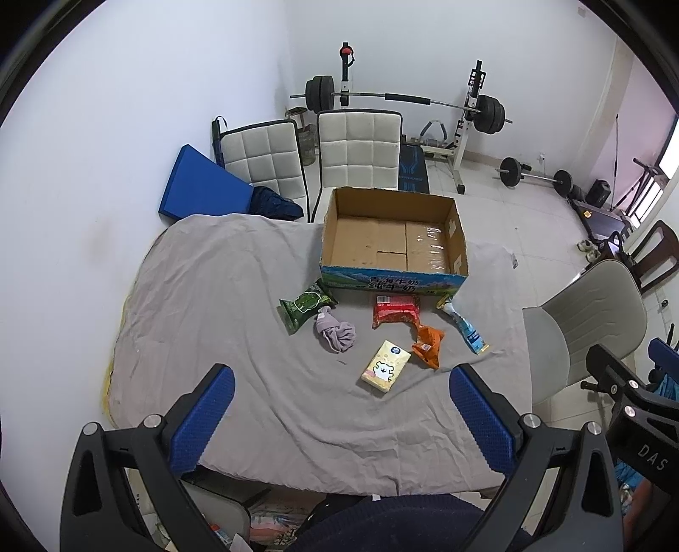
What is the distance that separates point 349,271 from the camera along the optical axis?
1.835 ft

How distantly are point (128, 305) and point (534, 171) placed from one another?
3.33m

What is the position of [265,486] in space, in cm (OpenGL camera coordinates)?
(-36.0, -92.8, -92.9)

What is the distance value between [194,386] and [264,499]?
2.747 ft

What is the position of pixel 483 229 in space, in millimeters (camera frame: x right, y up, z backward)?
(1032, 433, -1673)

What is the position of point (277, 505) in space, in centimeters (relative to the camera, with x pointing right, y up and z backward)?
(-29.8, -99.8, -86.7)

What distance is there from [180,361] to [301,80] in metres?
2.27

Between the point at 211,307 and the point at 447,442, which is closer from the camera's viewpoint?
the point at 447,442

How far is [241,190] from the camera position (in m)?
1.07

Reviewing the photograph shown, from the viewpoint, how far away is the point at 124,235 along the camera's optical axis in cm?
59.1

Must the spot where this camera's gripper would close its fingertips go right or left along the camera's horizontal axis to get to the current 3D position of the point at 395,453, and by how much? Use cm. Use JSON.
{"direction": "right", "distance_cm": 10.9}

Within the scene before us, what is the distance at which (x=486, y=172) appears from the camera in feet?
6.77

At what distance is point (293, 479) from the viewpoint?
1.378ft

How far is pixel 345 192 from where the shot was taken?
0.67 metres

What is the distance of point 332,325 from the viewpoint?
563 mm

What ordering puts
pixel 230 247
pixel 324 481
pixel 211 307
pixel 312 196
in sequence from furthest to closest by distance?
pixel 312 196, pixel 230 247, pixel 211 307, pixel 324 481

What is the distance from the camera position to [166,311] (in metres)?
0.61

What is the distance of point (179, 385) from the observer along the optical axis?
51.3 cm

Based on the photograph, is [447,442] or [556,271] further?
[556,271]

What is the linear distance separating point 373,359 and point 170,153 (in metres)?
0.97

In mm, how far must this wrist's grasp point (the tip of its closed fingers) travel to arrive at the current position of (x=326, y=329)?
432

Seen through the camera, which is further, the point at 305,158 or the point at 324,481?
the point at 305,158

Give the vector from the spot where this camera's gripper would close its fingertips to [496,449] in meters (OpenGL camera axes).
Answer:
(0.056, -0.023, 0.062)

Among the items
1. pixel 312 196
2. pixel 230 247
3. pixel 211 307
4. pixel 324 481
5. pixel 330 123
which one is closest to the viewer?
pixel 324 481

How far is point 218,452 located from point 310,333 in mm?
355

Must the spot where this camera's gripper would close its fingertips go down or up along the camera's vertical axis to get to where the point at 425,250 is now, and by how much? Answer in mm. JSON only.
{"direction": "up", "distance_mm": 141}

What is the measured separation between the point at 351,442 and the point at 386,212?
59.8 centimetres
